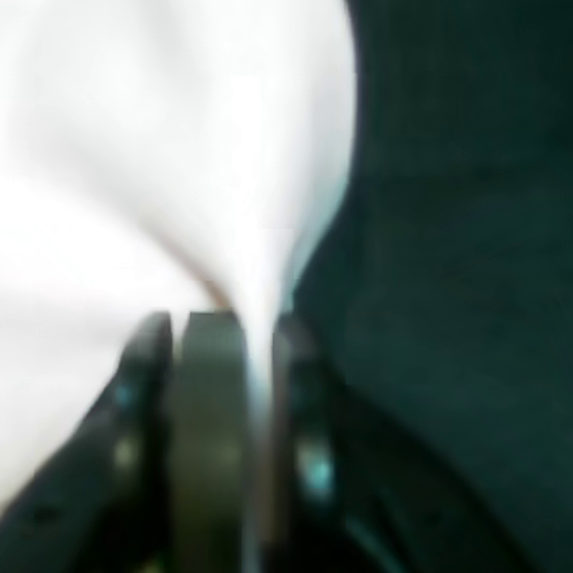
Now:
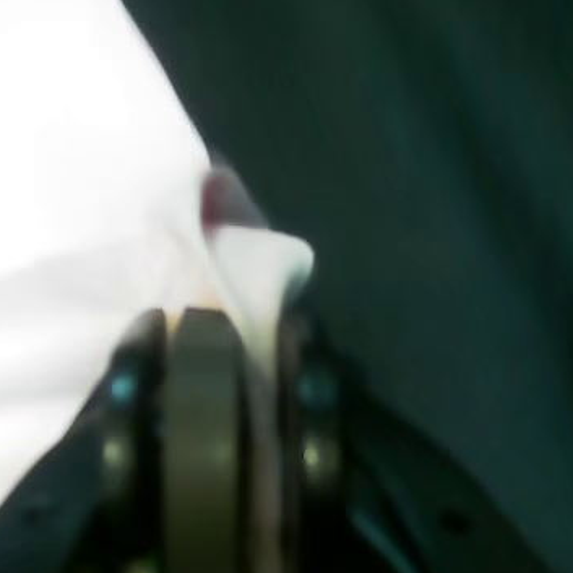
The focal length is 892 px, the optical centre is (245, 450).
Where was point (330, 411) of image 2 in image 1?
on the gripper
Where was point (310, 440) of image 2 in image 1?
on the gripper
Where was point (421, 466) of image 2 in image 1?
on the gripper
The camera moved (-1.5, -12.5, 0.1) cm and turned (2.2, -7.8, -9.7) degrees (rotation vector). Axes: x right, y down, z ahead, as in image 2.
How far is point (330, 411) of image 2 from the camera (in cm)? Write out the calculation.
Match in image 1: it moves with the camera, so can't triangulate
Depth by eye: about 9.4 cm
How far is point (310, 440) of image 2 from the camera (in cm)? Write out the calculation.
Match in image 1: it moves with the camera, so can't triangulate
Depth by eye: about 9.1 cm
